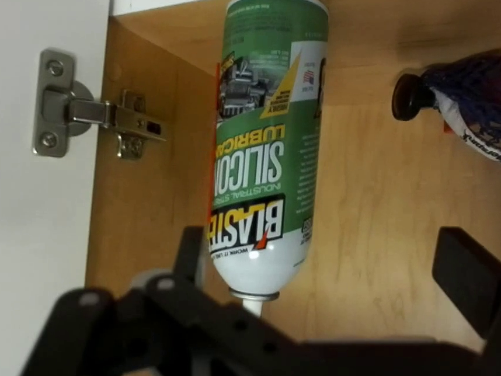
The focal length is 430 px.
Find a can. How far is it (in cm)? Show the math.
Pixel: (272, 66)
Edges: (216, 142), (317, 149)
Apparent size = √((317 - 216)² + (149 - 142)²) = 101 px
Real size ≈ 6.1 cm
Depth = focal length × real size / apparent size = 430 × 6.1 / 101 = 26.0 cm
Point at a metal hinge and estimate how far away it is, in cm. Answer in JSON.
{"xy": [69, 110], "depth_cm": 28.0}
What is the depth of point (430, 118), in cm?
45.4
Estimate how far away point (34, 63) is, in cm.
26.5
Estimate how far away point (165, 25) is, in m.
0.31
